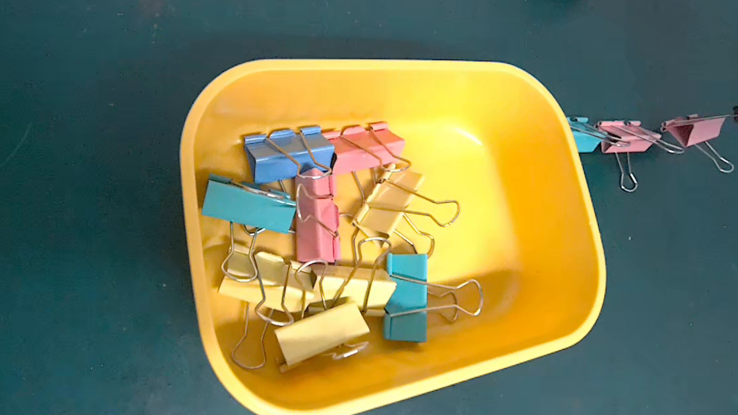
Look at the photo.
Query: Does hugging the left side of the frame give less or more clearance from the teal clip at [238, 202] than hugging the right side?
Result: less
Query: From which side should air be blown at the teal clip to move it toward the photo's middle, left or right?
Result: left
